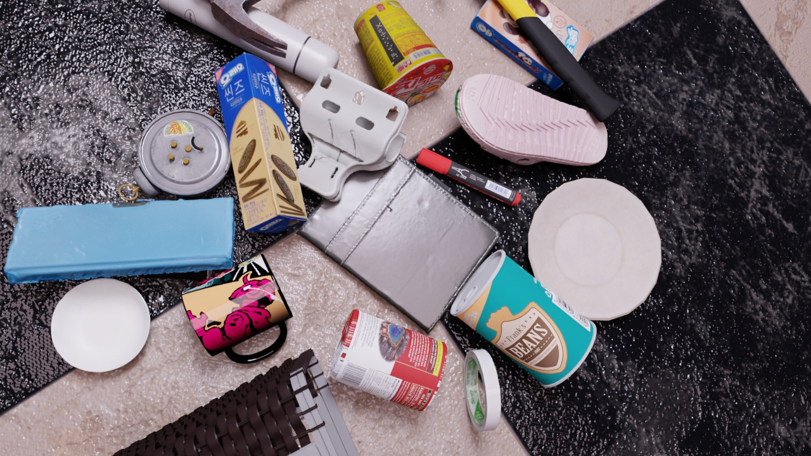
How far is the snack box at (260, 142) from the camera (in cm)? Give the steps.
Opposite edges: (240, 55), (278, 232)
Real size ~ 21.4 cm
Size in pixels = sqrt((278 - 240)**2 + (232 - 55)**2) = 181 px
Focal length ~ 580 px
Distance from the camera = focal length * real size / size in pixels = 580 * 21.4 / 181 = 68.6 cm
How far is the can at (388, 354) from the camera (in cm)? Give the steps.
Opposite edges: (339, 341), (441, 379)
Real size ~ 12.8 cm
Size in pixels = sqrt((441 - 339)**2 + (379 - 341)**2) = 109 px
Distance from the camera = focal length * real size / size in pixels = 580 * 12.8 / 109 = 68.1 cm
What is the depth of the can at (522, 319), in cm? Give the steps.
Opposite edges: (471, 276), (582, 362)
Real size ~ 17.2 cm
Size in pixels = sqrt((582 - 471)**2 + (362 - 276)**2) = 140 px
Distance from the camera = focal length * real size / size in pixels = 580 * 17.2 / 140 = 71.3 cm
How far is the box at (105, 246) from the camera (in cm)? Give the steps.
Opposite edges: (8, 248), (234, 235)
Real size ~ 25.6 cm
Size in pixels = sqrt((234 - 8)**2 + (248 - 235)**2) = 226 px
Distance from the camera = focal length * real size / size in pixels = 580 * 25.6 / 226 = 65.7 cm
